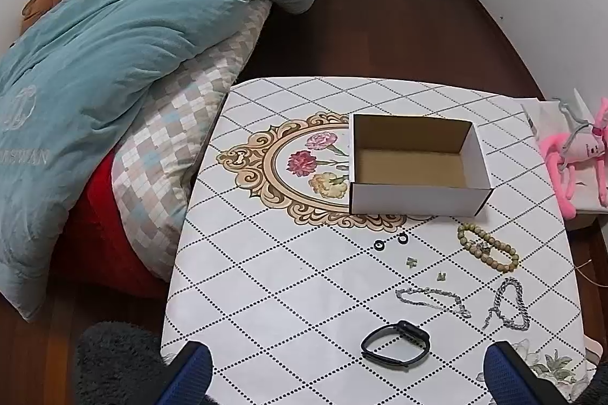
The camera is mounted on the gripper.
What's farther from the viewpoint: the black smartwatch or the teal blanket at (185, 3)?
The teal blanket
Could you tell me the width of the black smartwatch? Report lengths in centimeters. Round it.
5 centimeters
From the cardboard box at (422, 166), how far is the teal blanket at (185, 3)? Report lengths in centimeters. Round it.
53 centimeters
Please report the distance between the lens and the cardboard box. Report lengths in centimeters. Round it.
47 centimeters
